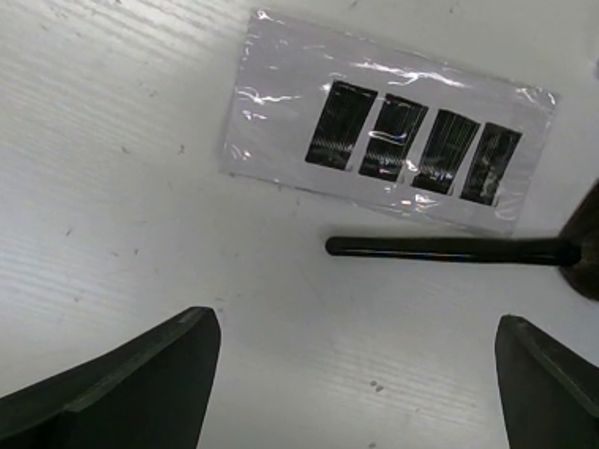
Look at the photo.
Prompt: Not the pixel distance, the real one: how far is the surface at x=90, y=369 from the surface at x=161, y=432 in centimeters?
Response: About 2.0 cm.

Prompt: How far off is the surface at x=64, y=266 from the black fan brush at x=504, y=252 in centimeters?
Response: About 23.3 cm.

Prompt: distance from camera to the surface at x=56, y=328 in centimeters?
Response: About 32.9 cm.

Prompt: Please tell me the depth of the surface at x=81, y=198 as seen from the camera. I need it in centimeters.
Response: About 31.6 cm.

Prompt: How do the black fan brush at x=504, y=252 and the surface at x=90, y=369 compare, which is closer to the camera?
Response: The surface at x=90, y=369.

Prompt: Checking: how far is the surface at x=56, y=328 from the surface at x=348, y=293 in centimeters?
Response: About 15.2 cm.

